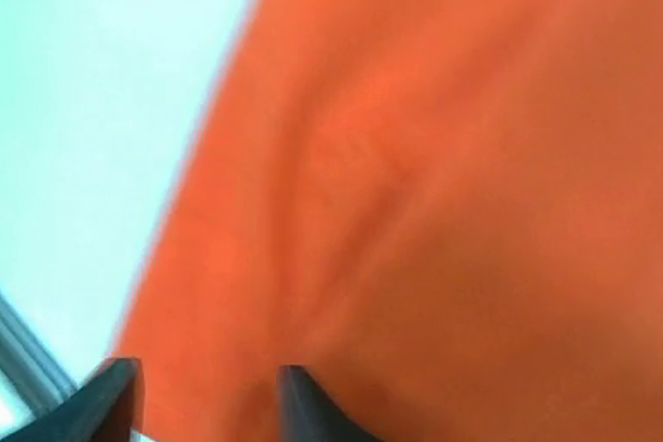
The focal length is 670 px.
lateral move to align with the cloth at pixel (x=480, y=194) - right: 75 mm
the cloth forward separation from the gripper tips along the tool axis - 62 mm
